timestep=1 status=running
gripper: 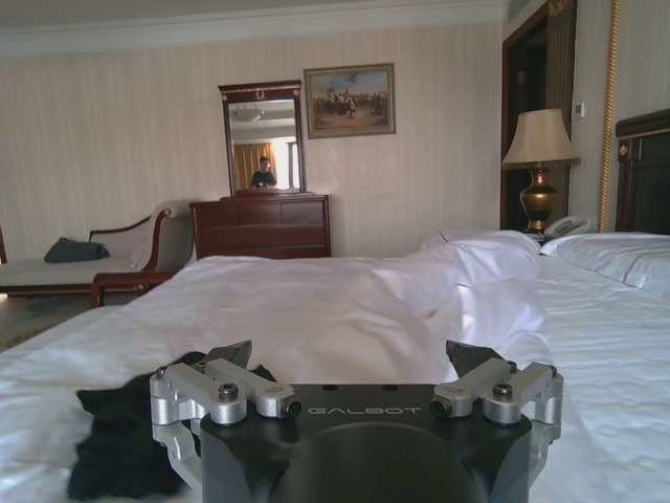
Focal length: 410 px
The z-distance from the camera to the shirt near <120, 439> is 0.52 m.
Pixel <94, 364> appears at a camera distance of 0.81 m.
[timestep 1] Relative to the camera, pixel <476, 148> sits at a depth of 3.63 m.
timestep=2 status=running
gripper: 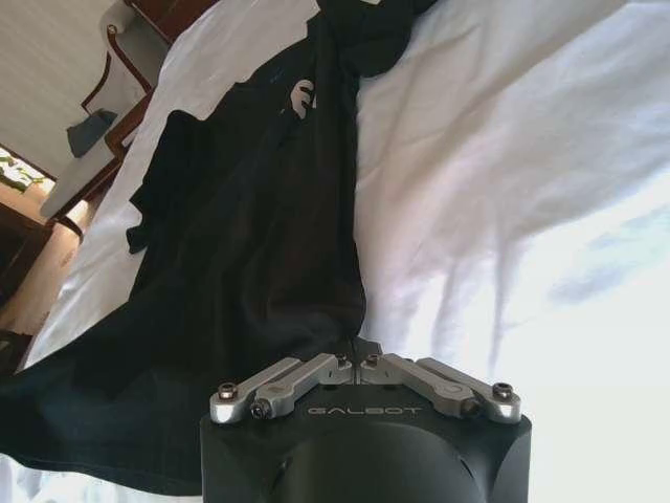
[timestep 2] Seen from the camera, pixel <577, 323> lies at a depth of 0.21 m.
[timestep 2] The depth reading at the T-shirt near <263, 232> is 0.40 m.
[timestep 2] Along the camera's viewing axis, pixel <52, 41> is 3.22 m out.
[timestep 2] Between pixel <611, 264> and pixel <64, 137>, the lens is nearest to pixel <611, 264>.
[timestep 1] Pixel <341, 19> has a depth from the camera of 3.51 m.
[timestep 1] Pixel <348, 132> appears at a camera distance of 3.66 m.
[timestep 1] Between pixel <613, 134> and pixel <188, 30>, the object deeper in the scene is pixel <188, 30>.
